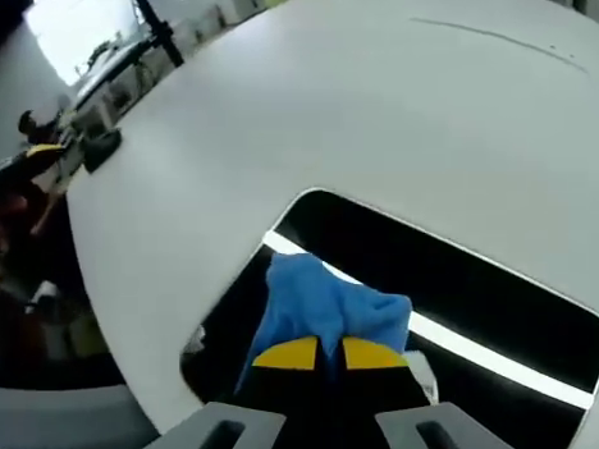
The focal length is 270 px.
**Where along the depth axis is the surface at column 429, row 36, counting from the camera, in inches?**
10.8 inches

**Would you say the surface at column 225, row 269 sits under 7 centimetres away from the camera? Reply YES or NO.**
NO

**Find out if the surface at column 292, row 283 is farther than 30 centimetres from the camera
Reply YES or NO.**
NO

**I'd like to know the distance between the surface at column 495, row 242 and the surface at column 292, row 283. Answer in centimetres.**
12.0 centimetres

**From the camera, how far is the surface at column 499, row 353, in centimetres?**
9.6 centimetres

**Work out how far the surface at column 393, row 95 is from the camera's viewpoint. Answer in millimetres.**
221 millimetres

